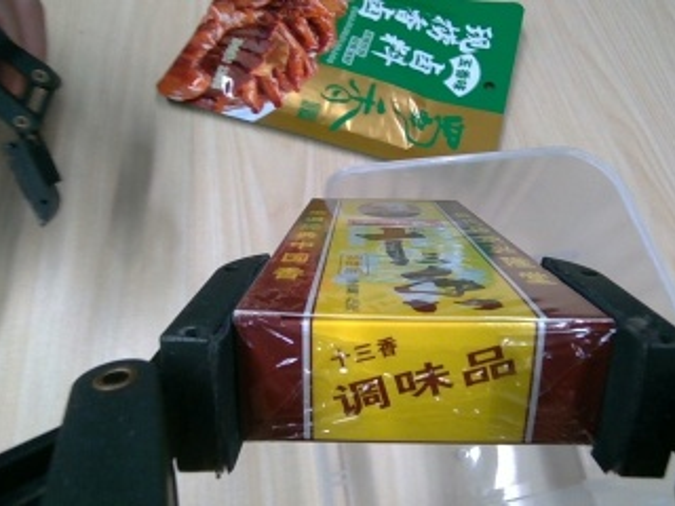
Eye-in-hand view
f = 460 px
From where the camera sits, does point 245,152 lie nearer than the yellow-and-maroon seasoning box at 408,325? No.
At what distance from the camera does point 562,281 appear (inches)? 3.5 inches.
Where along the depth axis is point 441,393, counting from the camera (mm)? 69 millimeters.
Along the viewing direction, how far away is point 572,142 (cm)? 31.5 centimeters.
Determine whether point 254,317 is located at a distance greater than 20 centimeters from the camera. No.
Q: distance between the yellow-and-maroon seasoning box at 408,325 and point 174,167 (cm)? 26.2 centimeters.
